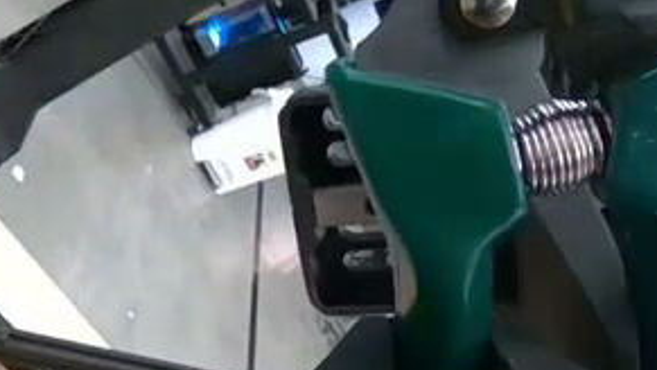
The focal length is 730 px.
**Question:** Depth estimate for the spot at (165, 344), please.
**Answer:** 2.860 m

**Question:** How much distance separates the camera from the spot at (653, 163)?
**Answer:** 0.092 m

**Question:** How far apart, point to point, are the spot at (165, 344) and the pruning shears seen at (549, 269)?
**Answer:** 2.892 m

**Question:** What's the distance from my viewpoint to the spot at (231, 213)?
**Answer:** 4.209 m

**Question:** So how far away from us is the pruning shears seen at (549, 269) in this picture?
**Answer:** 0.113 m

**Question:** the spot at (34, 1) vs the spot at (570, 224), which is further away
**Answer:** The spot at (34, 1)

